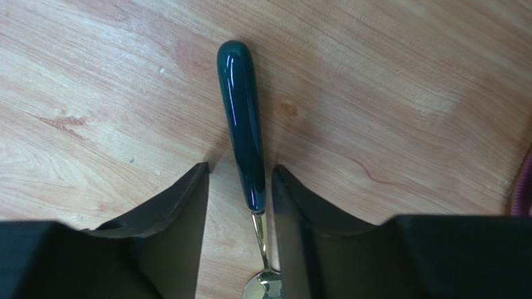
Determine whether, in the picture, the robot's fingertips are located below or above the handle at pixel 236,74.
below
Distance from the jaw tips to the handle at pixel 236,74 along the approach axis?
13 mm
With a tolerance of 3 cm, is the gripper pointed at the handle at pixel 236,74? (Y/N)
N
